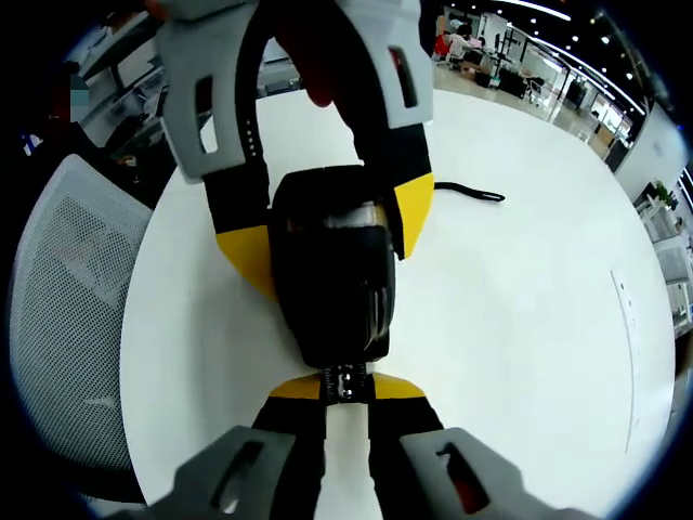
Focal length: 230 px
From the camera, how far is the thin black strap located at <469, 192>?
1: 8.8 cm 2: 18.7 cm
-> 2
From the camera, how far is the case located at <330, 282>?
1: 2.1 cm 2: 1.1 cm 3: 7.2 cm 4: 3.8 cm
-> 3
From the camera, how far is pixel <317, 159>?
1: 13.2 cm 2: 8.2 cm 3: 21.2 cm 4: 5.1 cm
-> 3
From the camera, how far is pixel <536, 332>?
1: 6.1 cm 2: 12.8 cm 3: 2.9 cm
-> 2
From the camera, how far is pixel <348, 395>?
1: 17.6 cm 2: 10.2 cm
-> 2
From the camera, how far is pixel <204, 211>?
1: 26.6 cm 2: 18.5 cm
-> 2
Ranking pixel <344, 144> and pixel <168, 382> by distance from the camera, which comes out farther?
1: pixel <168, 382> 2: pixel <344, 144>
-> 2
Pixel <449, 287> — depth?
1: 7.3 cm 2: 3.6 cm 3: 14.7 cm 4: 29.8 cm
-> 3
